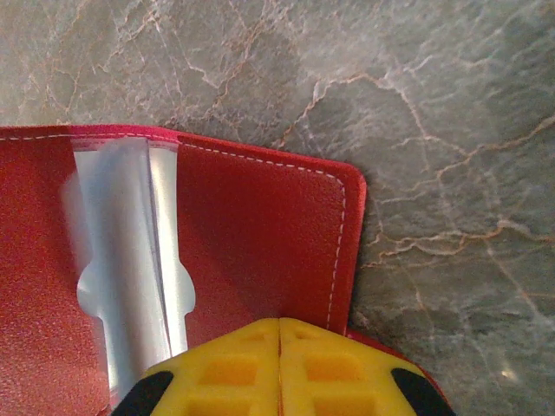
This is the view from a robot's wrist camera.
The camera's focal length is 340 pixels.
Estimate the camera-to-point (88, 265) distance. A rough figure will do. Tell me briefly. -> Somewhere near 0.11 metres.
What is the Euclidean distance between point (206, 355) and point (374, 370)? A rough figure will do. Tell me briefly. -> 0.03 metres or so.
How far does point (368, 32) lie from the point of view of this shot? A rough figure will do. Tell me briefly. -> Approximately 0.06 metres.
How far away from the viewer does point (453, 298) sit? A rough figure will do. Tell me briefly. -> 0.07 metres, roughly.
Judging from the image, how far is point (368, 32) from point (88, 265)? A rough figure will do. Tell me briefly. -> It comes to 0.11 metres.
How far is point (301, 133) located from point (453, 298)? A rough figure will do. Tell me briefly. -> My estimate is 0.05 metres.
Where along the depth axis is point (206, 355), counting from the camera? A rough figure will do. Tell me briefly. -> Its depth is about 0.07 metres.
